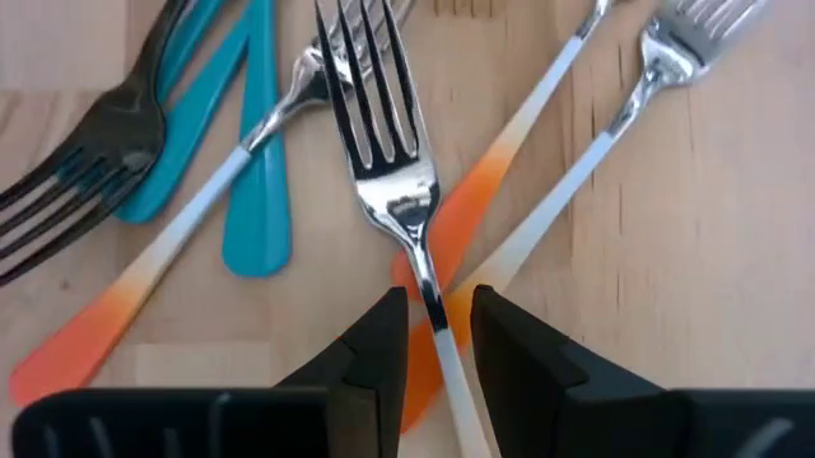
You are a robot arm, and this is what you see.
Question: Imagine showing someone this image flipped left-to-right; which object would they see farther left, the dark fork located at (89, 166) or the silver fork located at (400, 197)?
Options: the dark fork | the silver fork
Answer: the silver fork

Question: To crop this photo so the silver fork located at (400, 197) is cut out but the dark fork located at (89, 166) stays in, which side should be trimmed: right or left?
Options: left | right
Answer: right

